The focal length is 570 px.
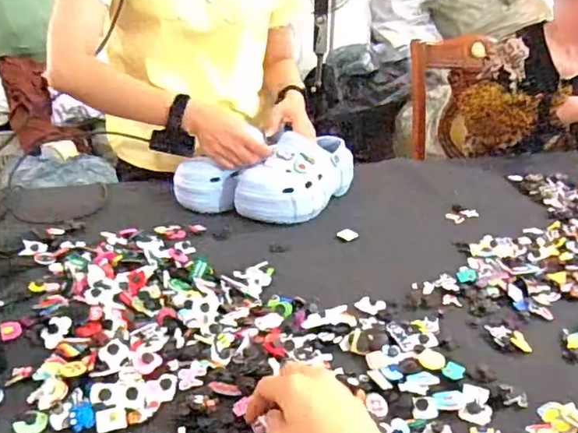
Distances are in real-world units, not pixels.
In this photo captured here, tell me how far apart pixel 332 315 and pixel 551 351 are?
0.234m

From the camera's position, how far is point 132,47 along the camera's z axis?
96.9 centimetres

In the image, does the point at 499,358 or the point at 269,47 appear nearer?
the point at 499,358

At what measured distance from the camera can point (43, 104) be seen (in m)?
2.464

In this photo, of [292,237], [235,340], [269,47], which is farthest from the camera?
[269,47]

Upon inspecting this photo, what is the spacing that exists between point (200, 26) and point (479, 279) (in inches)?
24.13

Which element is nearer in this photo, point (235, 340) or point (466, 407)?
point (466, 407)

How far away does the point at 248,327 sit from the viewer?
1.944ft

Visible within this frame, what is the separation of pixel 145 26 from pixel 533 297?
2.331ft

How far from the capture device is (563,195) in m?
0.992

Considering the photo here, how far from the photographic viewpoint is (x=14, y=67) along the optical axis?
243.3 centimetres

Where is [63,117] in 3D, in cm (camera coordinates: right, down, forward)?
(-98.1, -43.2, 246.4)

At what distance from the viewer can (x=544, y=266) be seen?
0.753 meters

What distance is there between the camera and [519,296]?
0.683 m

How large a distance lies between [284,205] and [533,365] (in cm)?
40.8

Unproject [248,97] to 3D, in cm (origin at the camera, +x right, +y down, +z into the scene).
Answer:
(-7.8, -22.6, 107.5)

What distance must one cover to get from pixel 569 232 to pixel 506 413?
433mm

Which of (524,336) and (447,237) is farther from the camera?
(447,237)

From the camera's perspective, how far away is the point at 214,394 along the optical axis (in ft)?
1.699

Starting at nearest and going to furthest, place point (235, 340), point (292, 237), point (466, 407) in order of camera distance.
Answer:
point (466, 407) < point (235, 340) < point (292, 237)

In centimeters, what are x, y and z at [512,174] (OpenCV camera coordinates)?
(43.9, -8.3, 110.7)

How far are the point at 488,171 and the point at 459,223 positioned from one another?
0.936 feet

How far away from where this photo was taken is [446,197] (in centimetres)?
99.7
